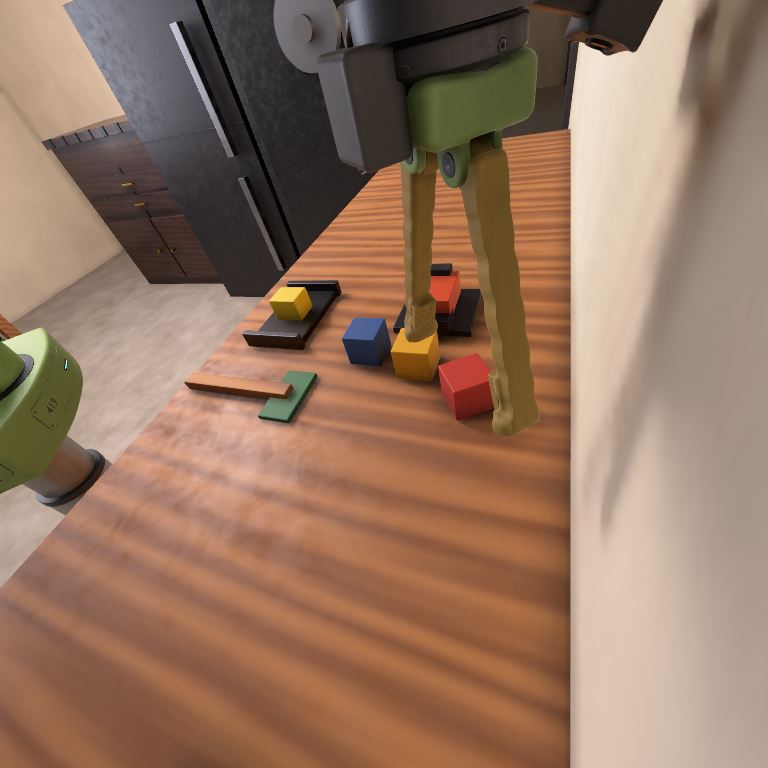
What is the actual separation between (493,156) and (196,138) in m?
2.385

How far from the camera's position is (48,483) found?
30.62 inches

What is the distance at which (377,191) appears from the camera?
1058 millimetres

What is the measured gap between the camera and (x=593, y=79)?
54.3 cm

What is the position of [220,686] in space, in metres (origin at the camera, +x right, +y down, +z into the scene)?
(-0.133, 0.246, 0.298)

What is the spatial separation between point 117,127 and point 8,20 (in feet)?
5.267

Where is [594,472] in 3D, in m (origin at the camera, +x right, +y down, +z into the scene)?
(0.143, 0.060, 0.249)

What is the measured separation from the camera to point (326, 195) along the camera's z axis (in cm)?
186.1

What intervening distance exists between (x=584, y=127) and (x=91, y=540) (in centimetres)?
92.8

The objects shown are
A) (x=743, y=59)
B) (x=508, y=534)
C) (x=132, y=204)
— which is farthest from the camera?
(x=132, y=204)

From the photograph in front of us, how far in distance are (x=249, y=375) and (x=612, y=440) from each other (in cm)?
50.5

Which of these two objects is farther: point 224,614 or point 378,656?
point 224,614

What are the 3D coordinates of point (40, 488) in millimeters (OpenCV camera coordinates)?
(-729, 222, 779)

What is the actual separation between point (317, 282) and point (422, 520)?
488 mm

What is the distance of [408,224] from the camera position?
8.41 inches

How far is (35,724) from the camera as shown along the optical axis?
1.004ft

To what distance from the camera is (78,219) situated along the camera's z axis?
3.648 metres

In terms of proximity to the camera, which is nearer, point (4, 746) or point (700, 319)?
point (700, 319)

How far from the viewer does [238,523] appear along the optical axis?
399 millimetres

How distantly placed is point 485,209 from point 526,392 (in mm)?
95

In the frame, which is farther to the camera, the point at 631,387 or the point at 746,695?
the point at 631,387

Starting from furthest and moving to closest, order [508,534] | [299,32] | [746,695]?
[299,32] > [508,534] > [746,695]

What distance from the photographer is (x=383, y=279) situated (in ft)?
2.300
